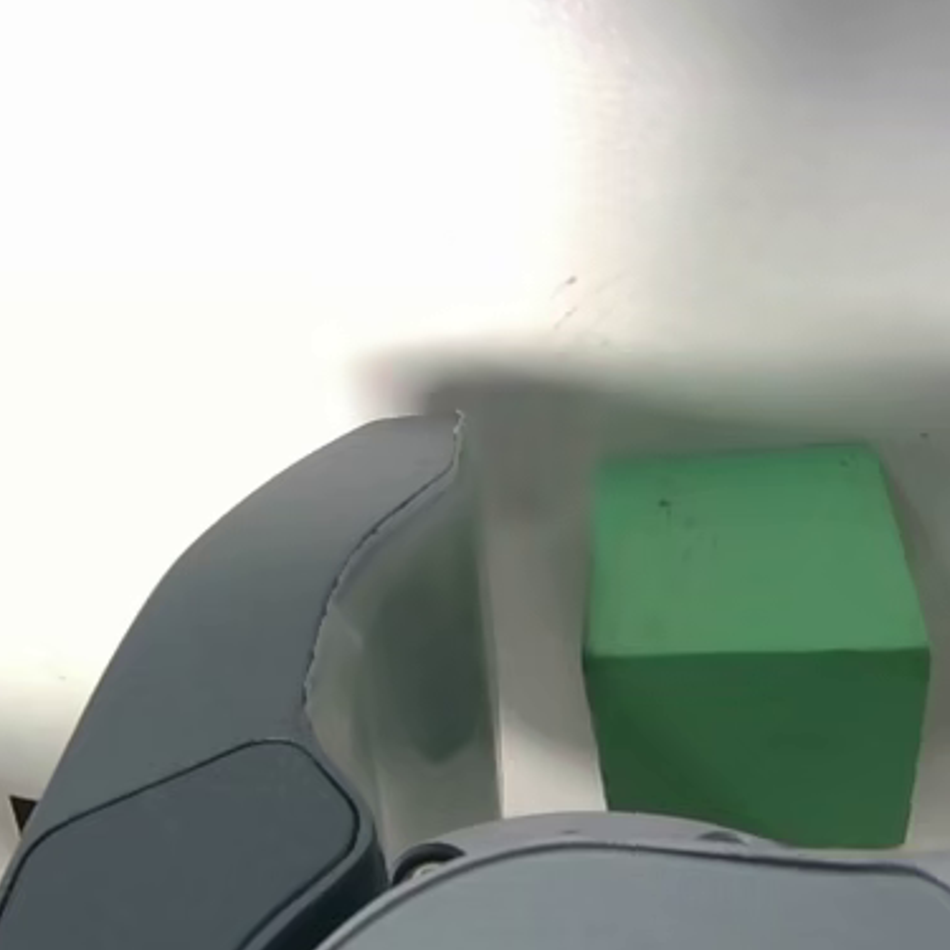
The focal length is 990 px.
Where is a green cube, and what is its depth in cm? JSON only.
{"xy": [758, 642], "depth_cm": 11.2}
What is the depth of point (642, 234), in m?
0.126
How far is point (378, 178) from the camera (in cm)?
12.6
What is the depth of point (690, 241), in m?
0.125
